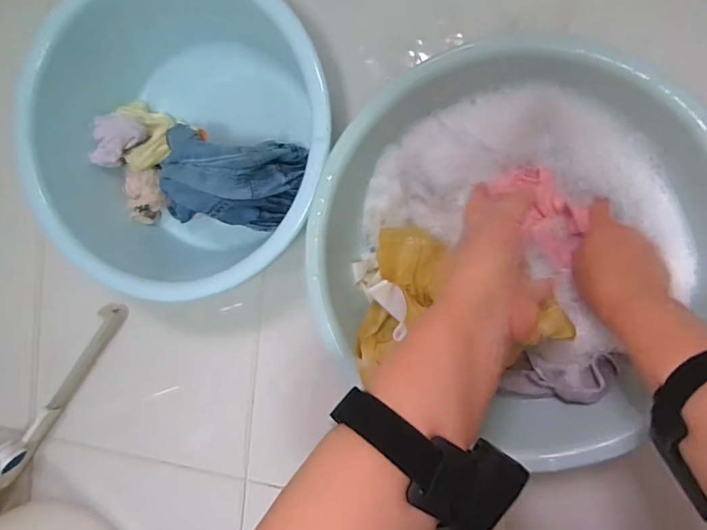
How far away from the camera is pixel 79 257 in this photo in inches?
19.45

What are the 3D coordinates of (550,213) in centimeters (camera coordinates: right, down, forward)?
(18.4, -4.8, 44.1)

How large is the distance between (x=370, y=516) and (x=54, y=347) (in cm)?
58.5

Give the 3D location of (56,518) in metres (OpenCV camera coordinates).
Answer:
(-0.362, 0.310, 0.621)

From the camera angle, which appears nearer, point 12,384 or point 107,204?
point 107,204

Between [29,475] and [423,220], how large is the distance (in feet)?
2.062

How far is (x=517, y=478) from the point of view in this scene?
29.0 centimetres

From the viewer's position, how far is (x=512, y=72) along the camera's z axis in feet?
1.380

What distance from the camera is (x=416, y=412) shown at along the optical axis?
25.4 centimetres

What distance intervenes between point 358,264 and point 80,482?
0.483m

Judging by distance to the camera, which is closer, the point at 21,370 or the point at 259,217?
the point at 259,217

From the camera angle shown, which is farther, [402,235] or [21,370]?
[21,370]

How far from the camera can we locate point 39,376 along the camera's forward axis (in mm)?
669

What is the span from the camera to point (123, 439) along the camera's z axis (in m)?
0.653

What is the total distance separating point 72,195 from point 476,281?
439 mm

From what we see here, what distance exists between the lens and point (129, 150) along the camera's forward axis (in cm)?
54.5

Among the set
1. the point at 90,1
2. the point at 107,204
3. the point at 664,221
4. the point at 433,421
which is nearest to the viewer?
the point at 433,421

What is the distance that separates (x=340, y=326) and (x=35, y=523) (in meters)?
0.476

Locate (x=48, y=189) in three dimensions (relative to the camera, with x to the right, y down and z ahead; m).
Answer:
(-0.303, -0.076, 0.499)

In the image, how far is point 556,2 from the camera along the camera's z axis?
489mm

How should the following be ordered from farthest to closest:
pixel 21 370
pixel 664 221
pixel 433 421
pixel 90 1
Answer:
pixel 21 370
pixel 90 1
pixel 664 221
pixel 433 421

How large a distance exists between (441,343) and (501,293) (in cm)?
5.2

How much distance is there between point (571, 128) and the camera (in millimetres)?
429
